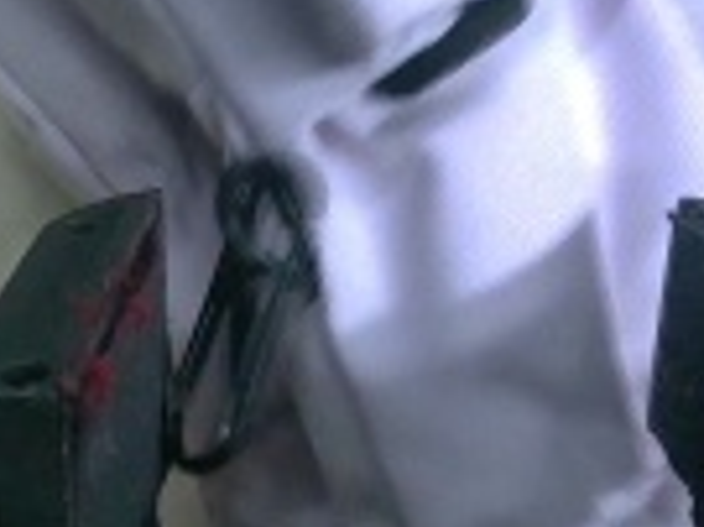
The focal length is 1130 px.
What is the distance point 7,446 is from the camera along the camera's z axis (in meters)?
0.069

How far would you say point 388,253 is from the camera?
11.3 cm

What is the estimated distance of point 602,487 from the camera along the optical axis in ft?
0.372

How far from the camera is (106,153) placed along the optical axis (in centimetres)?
14.4

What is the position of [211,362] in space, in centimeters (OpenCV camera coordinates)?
(-1.6, 1.1, 12.5)

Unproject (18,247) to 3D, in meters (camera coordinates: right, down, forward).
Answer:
(-0.049, -0.002, 0.163)

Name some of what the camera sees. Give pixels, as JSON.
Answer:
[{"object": "black clip", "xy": [237, 315]}]

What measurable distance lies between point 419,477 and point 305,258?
25 millimetres

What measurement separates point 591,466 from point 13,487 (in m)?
0.063

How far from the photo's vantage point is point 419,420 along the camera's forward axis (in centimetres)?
11.5

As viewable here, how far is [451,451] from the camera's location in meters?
0.115

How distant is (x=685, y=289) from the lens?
0.316 ft

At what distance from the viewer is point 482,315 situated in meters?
0.112
